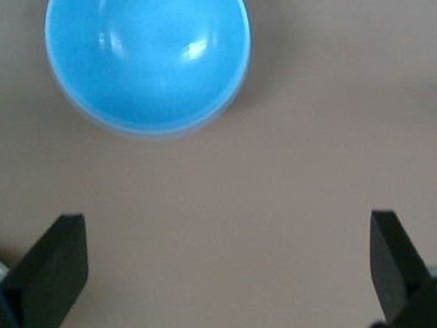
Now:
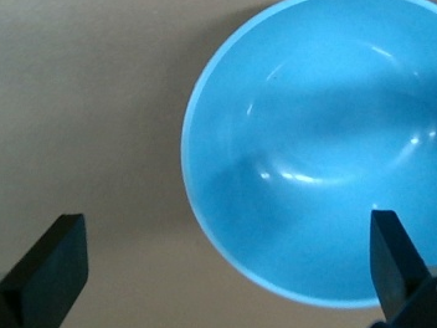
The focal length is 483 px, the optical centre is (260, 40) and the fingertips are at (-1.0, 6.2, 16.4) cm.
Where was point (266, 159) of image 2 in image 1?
[106, 38]
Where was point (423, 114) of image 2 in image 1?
[198, 33]
